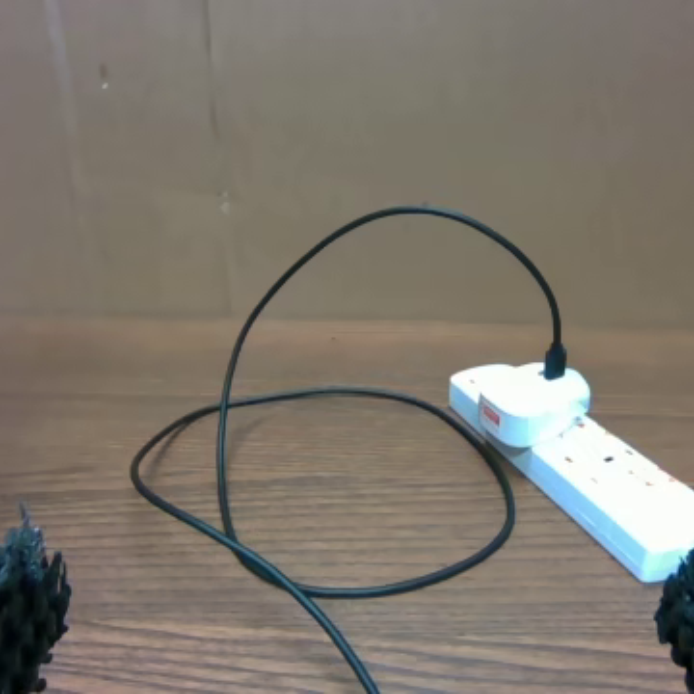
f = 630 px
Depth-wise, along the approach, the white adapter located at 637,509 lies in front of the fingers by 200 mm.
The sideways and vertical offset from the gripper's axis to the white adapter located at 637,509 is 138 mm right and 151 mm down.
